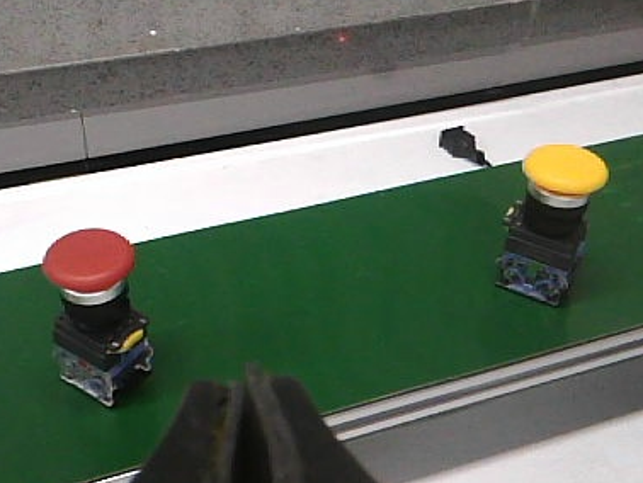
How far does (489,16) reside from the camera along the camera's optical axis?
0.684 m

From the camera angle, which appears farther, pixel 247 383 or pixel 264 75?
pixel 264 75

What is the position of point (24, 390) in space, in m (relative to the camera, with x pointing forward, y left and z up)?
(0.381, 0.139, -0.070)

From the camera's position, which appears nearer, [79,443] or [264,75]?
[79,443]

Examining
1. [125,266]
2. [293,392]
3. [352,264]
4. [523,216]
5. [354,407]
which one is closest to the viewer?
[293,392]

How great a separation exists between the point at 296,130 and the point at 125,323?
1.203 feet

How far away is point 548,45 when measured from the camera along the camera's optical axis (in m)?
0.742

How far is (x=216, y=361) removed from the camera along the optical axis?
40.3cm

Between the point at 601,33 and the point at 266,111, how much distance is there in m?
0.298

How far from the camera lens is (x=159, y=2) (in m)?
0.663

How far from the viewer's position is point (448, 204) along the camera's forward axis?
509 millimetres

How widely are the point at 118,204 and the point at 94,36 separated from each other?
0.127 m

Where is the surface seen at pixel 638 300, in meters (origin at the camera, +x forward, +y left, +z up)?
(0.450, -0.162, -0.030)

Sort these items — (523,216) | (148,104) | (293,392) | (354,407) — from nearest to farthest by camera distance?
1. (293,392)
2. (354,407)
3. (523,216)
4. (148,104)

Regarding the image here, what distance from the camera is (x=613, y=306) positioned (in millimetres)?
446

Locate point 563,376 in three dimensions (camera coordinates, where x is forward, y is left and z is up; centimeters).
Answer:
(43.2, -12.0, -6.7)

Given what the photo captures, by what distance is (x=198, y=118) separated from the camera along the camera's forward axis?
2.149 ft

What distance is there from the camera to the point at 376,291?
0.447 meters

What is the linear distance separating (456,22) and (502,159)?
11.4 centimetres

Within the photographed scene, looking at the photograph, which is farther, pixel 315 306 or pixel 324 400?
pixel 315 306

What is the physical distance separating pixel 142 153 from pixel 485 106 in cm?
30.1

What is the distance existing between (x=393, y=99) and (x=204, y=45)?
0.610 feet

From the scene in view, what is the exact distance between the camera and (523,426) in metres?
0.450
